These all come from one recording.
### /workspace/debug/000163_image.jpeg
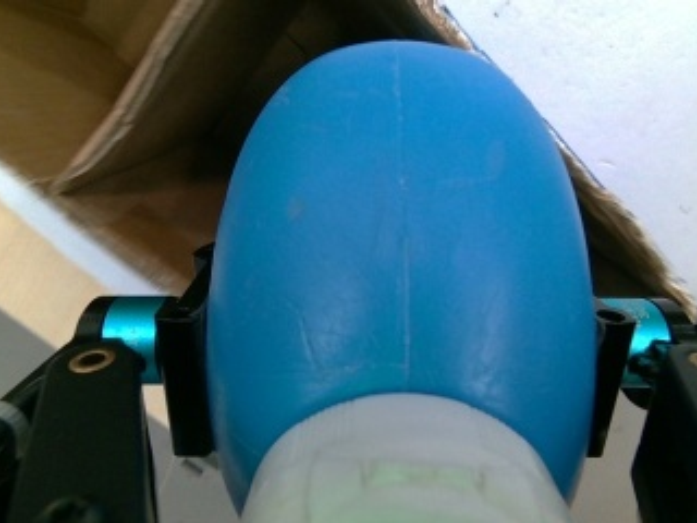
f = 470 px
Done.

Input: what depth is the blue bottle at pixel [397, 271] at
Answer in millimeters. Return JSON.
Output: {"estimate_mm": 70}
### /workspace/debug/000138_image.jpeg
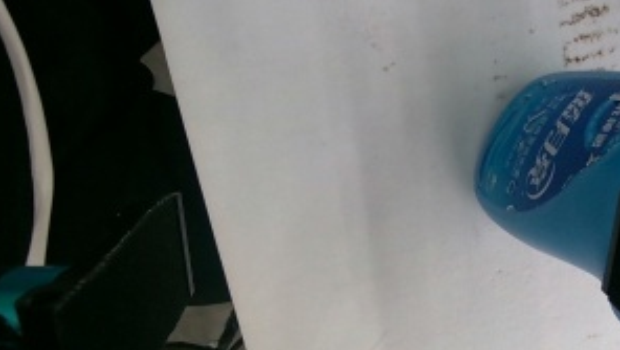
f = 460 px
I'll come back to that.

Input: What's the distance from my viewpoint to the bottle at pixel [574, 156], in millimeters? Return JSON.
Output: {"estimate_mm": 172}
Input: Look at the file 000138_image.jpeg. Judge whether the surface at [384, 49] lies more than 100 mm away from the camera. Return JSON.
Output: {"estimate": true}
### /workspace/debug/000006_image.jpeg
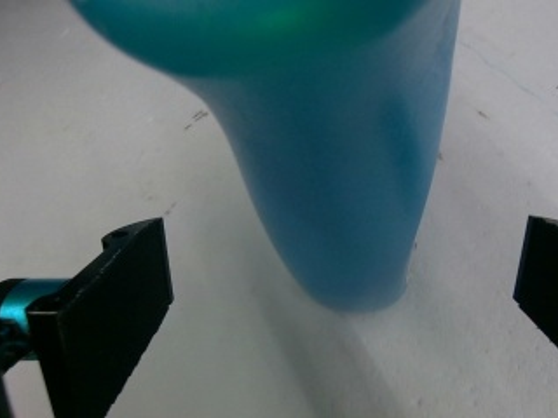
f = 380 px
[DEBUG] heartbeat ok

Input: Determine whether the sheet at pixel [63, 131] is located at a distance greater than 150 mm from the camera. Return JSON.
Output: {"estimate": true}
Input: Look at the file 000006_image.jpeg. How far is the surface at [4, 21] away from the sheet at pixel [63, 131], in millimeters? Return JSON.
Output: {"estimate_mm": 150}
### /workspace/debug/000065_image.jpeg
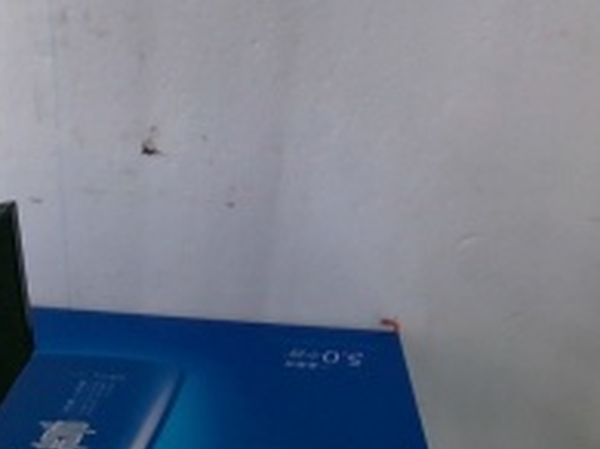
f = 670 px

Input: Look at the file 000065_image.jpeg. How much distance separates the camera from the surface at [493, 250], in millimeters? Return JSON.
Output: {"estimate_mm": 302}
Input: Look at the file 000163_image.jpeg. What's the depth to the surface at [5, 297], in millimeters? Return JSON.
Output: {"estimate_mm": 334}
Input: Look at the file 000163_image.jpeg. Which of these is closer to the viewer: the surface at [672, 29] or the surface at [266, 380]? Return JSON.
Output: {"estimate": "surface at [266, 380]"}
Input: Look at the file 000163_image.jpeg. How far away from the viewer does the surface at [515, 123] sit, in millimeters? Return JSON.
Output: {"estimate_mm": 80}
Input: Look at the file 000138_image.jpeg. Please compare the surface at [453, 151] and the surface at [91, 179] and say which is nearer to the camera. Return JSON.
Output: {"estimate": "surface at [453, 151]"}
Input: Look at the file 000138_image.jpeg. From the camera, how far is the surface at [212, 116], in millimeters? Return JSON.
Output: {"estimate_mm": 271}
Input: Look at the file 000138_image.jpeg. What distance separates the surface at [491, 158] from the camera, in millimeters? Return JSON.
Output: {"estimate_mm": 248}
